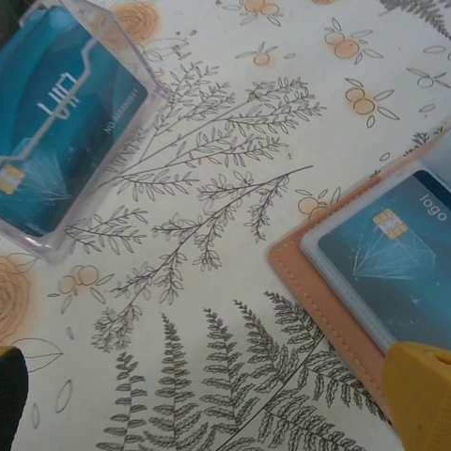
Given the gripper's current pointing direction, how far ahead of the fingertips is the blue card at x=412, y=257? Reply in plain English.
0.050 metres ahead.
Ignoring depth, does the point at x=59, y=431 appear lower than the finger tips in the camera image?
Yes.
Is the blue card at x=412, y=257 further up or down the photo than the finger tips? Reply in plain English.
The blue card at x=412, y=257 is further up in the photo.
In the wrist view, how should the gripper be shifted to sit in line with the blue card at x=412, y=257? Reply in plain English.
0.079 metres to the right and 0.002 metres up in the gripper's frame.
